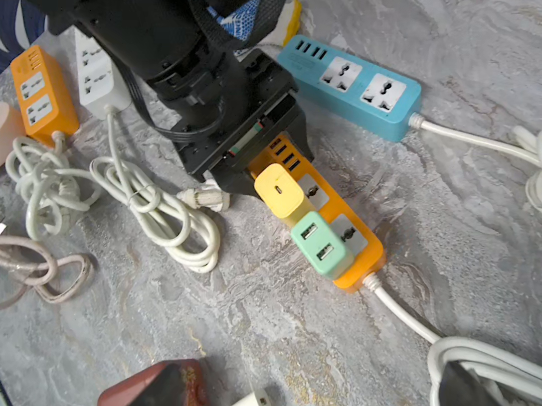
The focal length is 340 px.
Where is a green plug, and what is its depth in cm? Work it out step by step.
Location: (319, 244)
Edge pixels: (307, 259), (336, 233)
Size in the image = √((336 - 307)² + (259 - 233)²) = 39 px
True size ≈ 2.7 cm
Distance = focal length × true size / size in the image = 340 × 2.7 / 39 = 23.5 cm
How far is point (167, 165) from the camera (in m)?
0.384
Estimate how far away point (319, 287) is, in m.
0.298
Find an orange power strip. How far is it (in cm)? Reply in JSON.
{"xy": [360, 270], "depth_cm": 26.3}
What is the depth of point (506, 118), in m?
0.320
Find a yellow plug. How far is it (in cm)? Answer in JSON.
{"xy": [280, 191], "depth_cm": 25.6}
